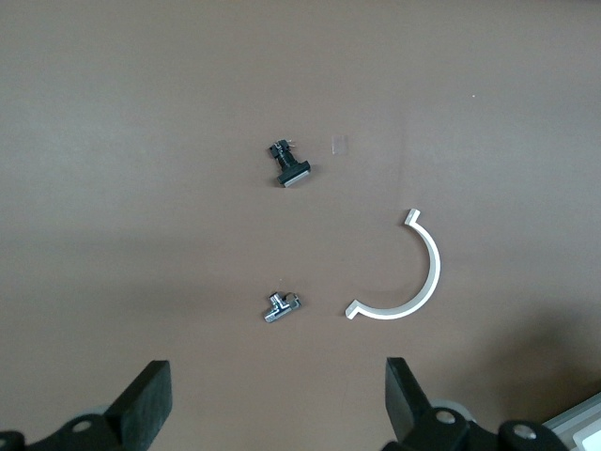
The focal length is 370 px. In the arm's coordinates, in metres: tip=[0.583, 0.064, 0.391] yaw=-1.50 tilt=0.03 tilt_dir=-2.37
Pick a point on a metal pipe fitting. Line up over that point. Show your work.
Metal pipe fitting: at (281, 305)
Spot straight below the gripper: (291, 241)
Error right in the picture ≈ -0.017 m
Error up in the picture ≈ -0.096 m
Picture right, in the arm's axes = (cos(yaw), sin(yaw)) = (cos(-1.50), sin(-1.50)) = (0.071, -0.997)
Picture up, in the arm's axes = (-sin(yaw), cos(yaw)) = (0.997, 0.071)
Move = error right × picture right + error up × picture up = -0.017 × (0.071, -0.997) + (-0.096) × (0.997, 0.071) = (-0.097, 0.010) m
Goal = tip + move = (0.583, 0.064) + (-0.097, 0.010) = (0.486, 0.074) m
Length of the move = √((-0.097)² + 0.010²) = 0.098 m
Already lined up (within 0.02 m)? 0.098 ≥ 0.02, so no
